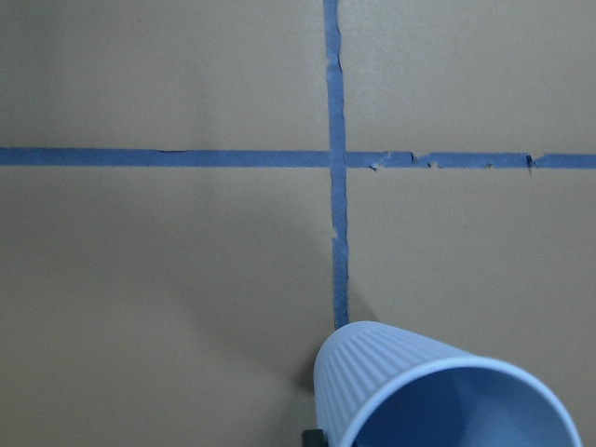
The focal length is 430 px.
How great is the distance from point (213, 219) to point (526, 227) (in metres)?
0.195

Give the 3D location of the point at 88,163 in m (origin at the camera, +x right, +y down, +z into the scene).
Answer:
(-0.115, -0.034, 0.237)

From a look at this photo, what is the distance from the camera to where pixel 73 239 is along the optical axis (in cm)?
23.4

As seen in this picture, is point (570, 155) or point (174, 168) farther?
point (570, 155)

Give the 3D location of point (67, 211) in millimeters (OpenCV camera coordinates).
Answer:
(-125, -8, 234)

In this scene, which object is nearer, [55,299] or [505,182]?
[55,299]

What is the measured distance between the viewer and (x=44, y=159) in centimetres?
23.3

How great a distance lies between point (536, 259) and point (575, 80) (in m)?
0.123

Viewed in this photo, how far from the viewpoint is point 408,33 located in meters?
0.270

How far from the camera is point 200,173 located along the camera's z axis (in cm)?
24.6

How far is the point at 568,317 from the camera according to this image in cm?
27.7

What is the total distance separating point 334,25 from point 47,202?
0.193 meters

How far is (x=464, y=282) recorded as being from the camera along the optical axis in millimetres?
267

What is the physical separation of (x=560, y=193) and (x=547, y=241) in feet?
0.109

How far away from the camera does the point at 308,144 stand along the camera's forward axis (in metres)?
0.256

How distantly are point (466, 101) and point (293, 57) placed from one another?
0.112m

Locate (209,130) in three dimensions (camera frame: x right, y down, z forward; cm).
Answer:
(-5.1, -5.4, 24.8)

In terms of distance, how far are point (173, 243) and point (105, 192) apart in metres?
0.046

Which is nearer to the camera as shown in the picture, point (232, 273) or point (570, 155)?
point (232, 273)

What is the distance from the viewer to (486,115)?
275 mm

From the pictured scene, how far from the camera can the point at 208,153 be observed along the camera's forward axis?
247mm
